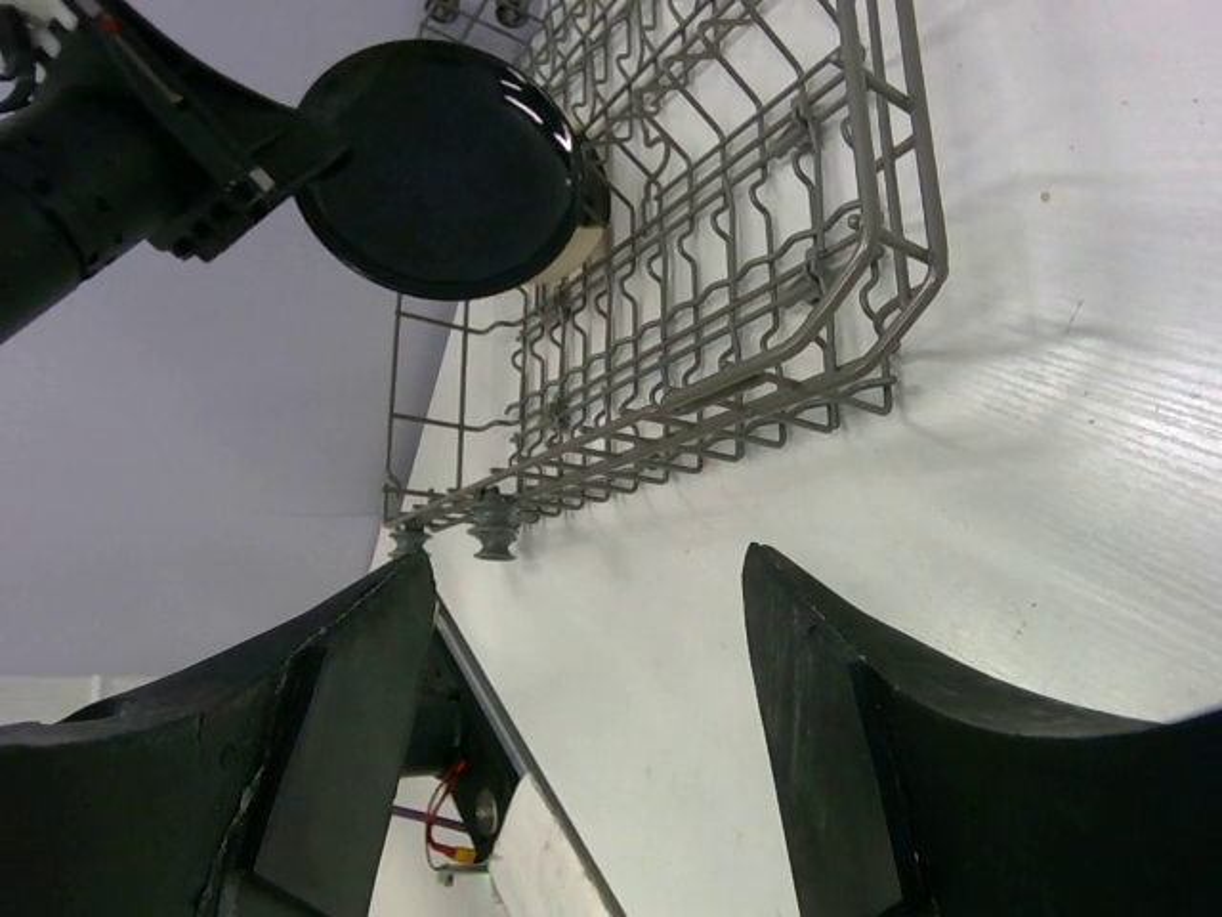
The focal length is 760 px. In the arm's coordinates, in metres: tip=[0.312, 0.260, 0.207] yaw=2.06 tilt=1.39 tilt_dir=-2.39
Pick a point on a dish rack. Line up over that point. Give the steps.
Dish rack: pixel (753, 295)
Where the gripper would land: (1049, 634)
Error right in the image ~ -0.098 m
Error up in the image ~ 0.179 m
Image right, in the arm's axes = (cos(yaw), sin(yaw)) = (cos(2.06), sin(2.06)) = (-0.470, 0.883)
Image up, in the arm's axes = (-sin(yaw), cos(yaw)) = (-0.883, -0.470)
Move = error right * image right + error up * image up = -0.098 * (-0.470, 0.883) + 0.179 * (-0.883, -0.470) = (-0.112, -0.171) m
Goal = tip + move = (0.312, 0.260) + (-0.112, -0.171) = (0.200, 0.089) m
Length of the move = sqrt((-0.112)**2 + (-0.171)**2) = 0.204 m
Lined up to begin with (within 0.02 m)? 0.204 >= 0.02, so no
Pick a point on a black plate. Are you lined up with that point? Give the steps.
Black plate: pixel (451, 201)
Where the gripper would land: (1049, 634)
Error right in the image ~ -0.175 m
Error up in the image ~ 0.230 m
Image right, in the arm's axes = (cos(yaw), sin(yaw)) = (cos(2.06), sin(2.06)) = (-0.470, 0.883)
Image up, in the arm's axes = (-sin(yaw), cos(yaw)) = (-0.883, -0.470)
Move = error right * image right + error up * image up = -0.175 * (-0.470, 0.883) + 0.230 * (-0.883, -0.470) = (-0.121, -0.263) m
Goal = tip + move = (0.312, 0.260) + (-0.121, -0.263) = (0.191, -0.003) m
Length of the move = sqrt((-0.121)**2 + (-0.263)**2) = 0.289 m
Lined up (within 0.02 m)? 0.289 >= 0.02, so no
